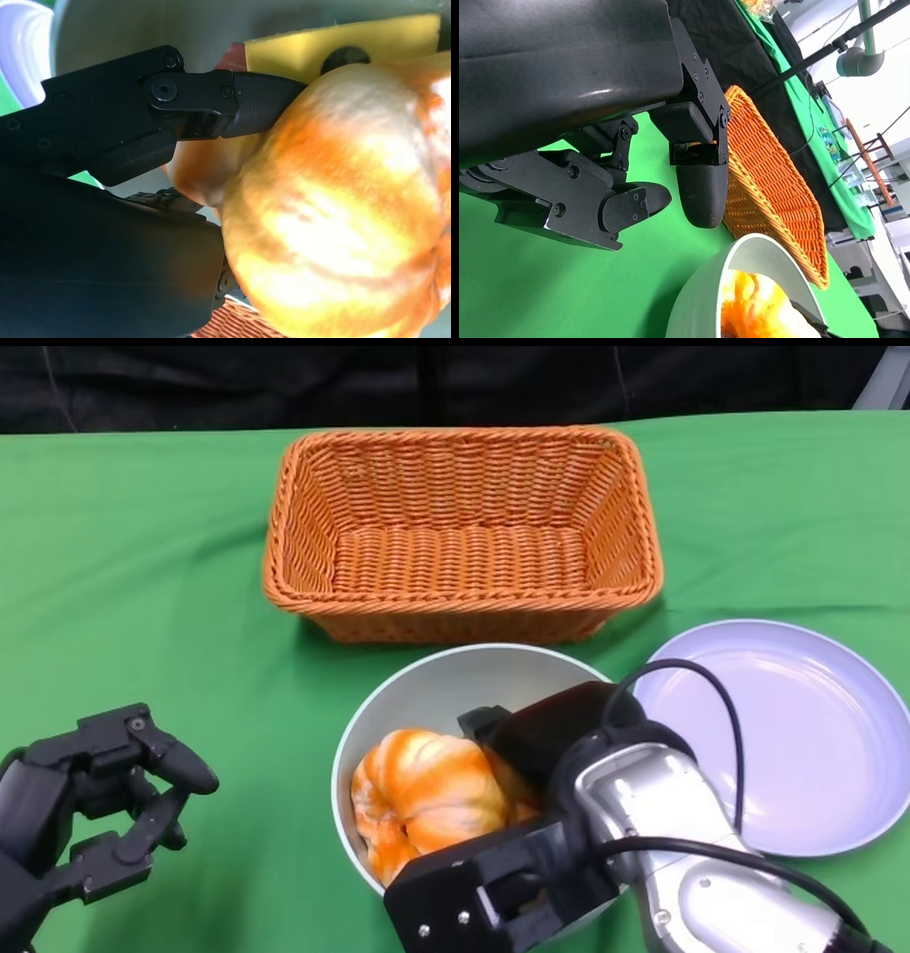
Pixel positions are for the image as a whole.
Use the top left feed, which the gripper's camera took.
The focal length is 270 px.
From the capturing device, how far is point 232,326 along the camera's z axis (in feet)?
1.094

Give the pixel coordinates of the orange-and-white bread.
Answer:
[338, 211]

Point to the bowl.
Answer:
(141, 28)

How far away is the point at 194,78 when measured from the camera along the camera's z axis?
10.1 centimetres
